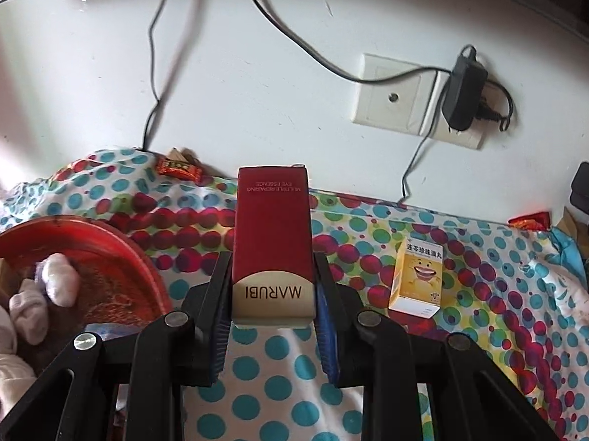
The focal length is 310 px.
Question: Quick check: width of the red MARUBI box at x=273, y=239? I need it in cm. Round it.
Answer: 3 cm

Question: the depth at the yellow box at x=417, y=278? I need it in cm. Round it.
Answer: 29 cm

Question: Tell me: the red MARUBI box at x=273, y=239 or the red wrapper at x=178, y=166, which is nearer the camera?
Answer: The red MARUBI box

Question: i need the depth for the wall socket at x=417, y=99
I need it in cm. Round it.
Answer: 31 cm

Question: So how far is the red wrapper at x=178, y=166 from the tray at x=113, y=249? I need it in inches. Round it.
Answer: 6 in

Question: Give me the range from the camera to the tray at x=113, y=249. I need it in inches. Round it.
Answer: 12 in

